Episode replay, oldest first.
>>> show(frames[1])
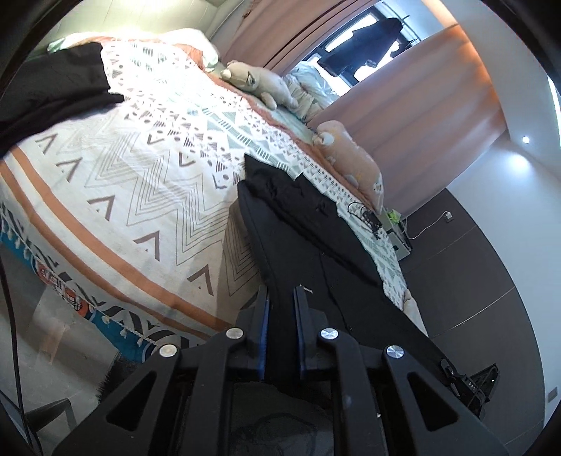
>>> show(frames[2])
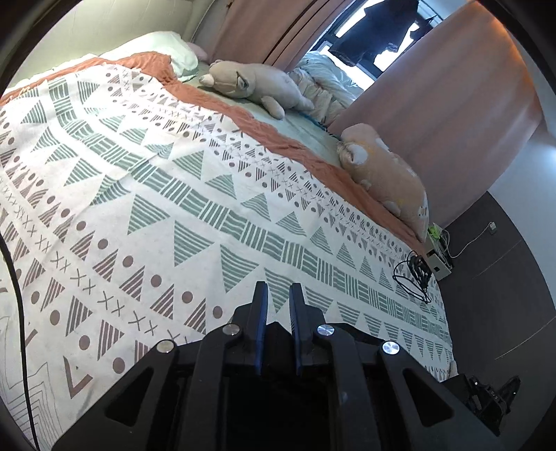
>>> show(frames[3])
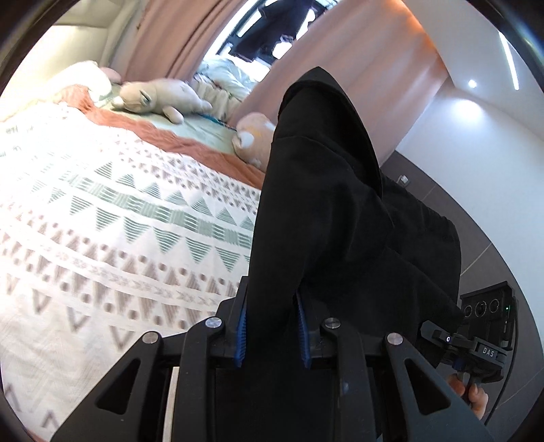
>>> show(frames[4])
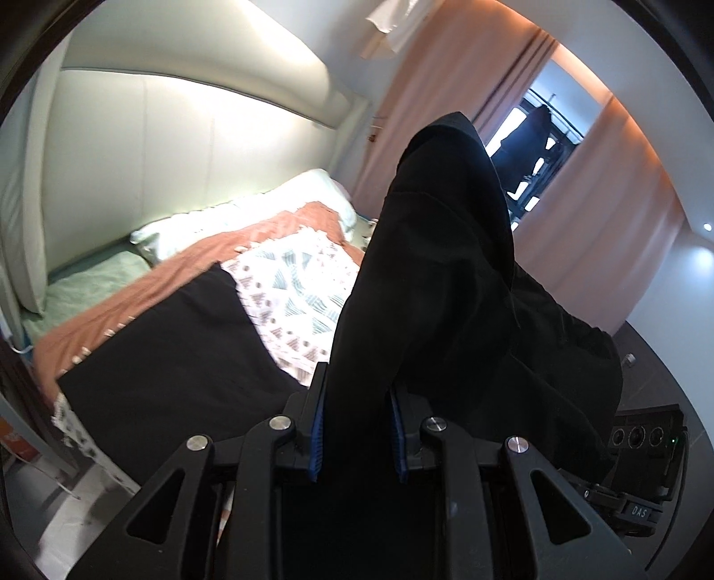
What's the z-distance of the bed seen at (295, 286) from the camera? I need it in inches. 26.9
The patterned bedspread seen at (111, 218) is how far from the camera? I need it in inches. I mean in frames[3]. 14.5
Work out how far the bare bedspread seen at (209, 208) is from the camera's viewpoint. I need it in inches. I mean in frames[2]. 14.2
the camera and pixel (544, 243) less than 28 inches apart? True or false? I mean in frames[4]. false
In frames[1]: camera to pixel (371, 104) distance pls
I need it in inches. 54.4
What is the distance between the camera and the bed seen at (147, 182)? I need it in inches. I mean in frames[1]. 10.9
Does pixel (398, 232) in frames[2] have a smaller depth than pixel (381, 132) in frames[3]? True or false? true
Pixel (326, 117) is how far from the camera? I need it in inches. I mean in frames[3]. 4.9
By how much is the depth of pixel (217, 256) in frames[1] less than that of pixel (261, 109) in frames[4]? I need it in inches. 14.1
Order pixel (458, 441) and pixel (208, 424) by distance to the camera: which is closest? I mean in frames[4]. pixel (458, 441)
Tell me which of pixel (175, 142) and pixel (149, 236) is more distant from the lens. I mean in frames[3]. pixel (175, 142)
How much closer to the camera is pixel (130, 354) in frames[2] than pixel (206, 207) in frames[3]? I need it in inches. 17.4
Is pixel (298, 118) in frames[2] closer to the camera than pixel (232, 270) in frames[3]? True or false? false
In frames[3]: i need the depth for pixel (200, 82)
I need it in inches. 47.0
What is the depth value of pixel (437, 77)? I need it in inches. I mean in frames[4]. 45.2
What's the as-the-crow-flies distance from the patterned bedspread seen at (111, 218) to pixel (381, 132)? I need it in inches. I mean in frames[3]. 84.4
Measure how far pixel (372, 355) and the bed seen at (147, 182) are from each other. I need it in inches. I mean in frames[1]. 13.3
